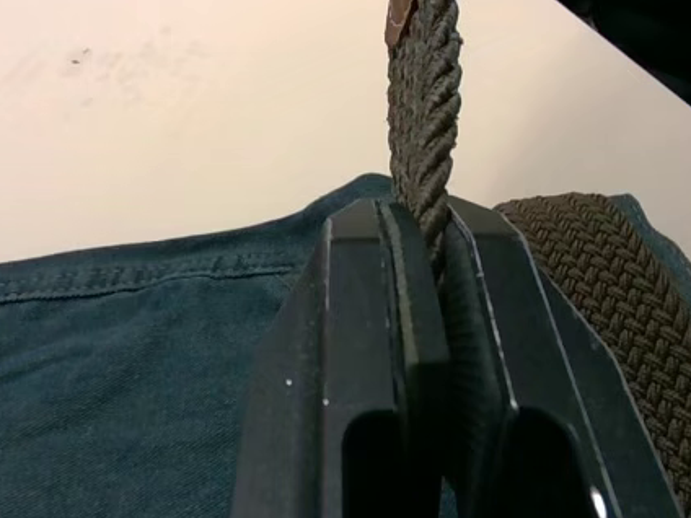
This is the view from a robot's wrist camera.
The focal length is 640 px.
(1) Please report the distance between the lens and the surface at (528,147).
Solution: 28.1 cm.
(2) 12 cm — is the surface at (538,308) closer than that to the camera? (Y/N)
Solution: Y.
(3) Compute the norm of the vector from the braided belt near (424,101) to the surface at (193,245).
Solution: 18.9 cm.
(4) Depth of the braided belt near (424,101) from the viewer?
Solution: 8.4 cm.
(5) Is distance camera to the surface at (175,15) smaller than 80 cm? (Y/N)
Solution: Y.
(6) Based on this photo, what's the distance between the surface at (144,491) and the surface at (528,147)?
Solution: 20.4 cm.
